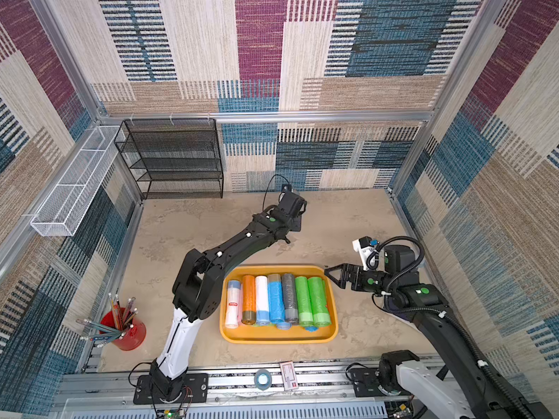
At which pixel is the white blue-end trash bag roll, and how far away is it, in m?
(262, 287), 0.861 m
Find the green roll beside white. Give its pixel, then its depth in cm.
(305, 311), 81.1 cm
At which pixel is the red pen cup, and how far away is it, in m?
(119, 325), 0.790 m
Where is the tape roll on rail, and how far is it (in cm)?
(263, 387), 74.5 cm
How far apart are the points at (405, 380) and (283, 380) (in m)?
0.315
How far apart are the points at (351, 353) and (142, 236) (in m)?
0.878
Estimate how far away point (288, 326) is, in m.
0.819
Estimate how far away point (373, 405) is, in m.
0.725
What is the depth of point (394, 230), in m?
1.098
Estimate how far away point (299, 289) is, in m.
0.859
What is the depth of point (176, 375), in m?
0.637
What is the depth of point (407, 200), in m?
1.181
